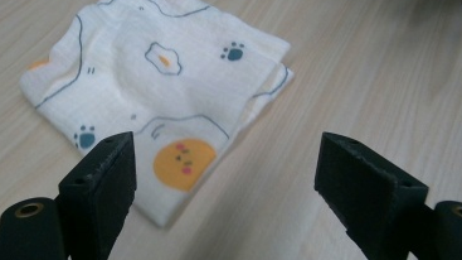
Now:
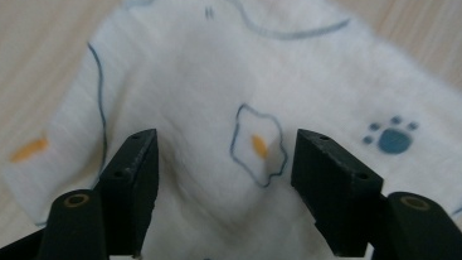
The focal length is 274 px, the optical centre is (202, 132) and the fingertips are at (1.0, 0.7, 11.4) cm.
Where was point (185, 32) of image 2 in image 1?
[127, 13]
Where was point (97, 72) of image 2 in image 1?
[79, 27]
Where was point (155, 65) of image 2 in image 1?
[110, 26]
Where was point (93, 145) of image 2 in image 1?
[75, 58]
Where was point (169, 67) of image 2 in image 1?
[117, 26]
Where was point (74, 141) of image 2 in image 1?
[64, 58]
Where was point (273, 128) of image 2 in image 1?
[174, 54]
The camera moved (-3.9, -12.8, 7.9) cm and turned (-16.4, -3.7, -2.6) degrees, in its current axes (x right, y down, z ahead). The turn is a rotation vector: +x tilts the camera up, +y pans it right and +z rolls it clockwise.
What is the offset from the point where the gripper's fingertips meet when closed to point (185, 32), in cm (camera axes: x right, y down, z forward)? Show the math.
Match in image 1: (127, 13)
Lens distortion: small
Corrected for the turn = (127, 13) rotated by (16.4, 3.7, 2.6) degrees = (142, -97)
Parallax in y = -97 - 32 = -129 px
Pixels from centre = -97 - 132 = -229 px
Depth = (focal length * move down - pixels from centre * move ahead) / parallax = (274 * (-12.8) - (-229) * 7.9) / (-129) = (-3507.2 - (-1809.1)) / (-129) = -1698.1 / (-129) = 13.2 cm
Right of the camera = (x - centre x) * depth / focal length = (185 - 202) * 13.2 / 274 = -0.8 cm
Down from the camera = (y - centre y) * depth / focal length = (32 - 132) * 13.2 / 274 = -4.8 cm
From the fingertips = (right, down, depth) - fingertips = (-0.8, -4.8, 13.2) - (1.0, 0.7, 11.4) = (-1.8, -5.5, 1.8) cm
Between the fingers? no
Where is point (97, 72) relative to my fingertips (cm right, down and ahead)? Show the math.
Match in image 1: (79, 27)
Lens distortion: small
Corrected for the turn = (79, 27) rotated by (16.4, 3.7, 2.6) degrees = (88, -79)
Parallax in y = -79 - 72 = -151 px
Pixels from centre = -79 - 132 = -211 px
Depth = (focal length * move down - pixels from centre * move ahead) / parallax = (274 * (-12.8) - (-211) * 7.9) / (-151) = (-3507.2 - (-1666.9)) / (-151) = -1840.3 / (-151) = 12.2 cm
Right of the camera = (x - centre x) * depth / focal length = (97 - 202) * 12.2 / 274 = -4.7 cm
Down from the camera = (y - centre y) * depth / focal length = (72 - 132) * 12.2 / 274 = -2.7 cm
From the fingertips = (right, down, depth) - fingertips = (-4.7, -2.7, 12.2) - (1.0, 0.7, 11.4) = (-5.7, -3.4, 0.8) cm
Between the fingers? no
